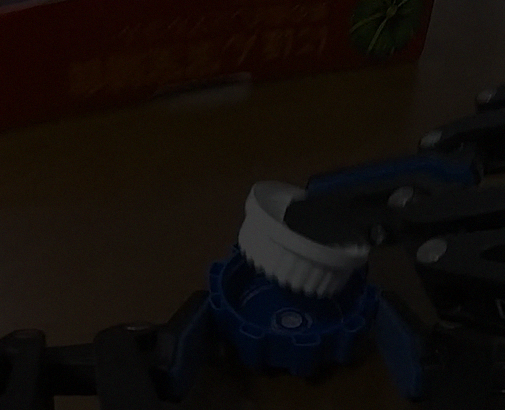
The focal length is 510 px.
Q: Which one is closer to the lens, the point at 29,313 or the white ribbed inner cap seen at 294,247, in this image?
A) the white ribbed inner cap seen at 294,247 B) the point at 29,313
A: A) the white ribbed inner cap seen at 294,247
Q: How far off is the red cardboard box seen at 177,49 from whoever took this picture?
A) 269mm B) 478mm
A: A) 269mm
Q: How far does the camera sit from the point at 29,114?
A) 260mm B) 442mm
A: A) 260mm
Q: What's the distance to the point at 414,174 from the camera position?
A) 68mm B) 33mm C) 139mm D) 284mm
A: C) 139mm
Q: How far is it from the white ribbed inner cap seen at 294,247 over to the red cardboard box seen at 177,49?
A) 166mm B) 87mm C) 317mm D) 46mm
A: A) 166mm
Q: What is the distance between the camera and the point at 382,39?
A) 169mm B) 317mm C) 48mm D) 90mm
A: B) 317mm
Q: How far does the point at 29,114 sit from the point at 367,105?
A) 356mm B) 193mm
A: B) 193mm
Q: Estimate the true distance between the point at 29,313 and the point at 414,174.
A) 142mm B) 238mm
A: A) 142mm
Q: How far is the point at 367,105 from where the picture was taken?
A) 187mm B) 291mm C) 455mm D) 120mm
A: B) 291mm
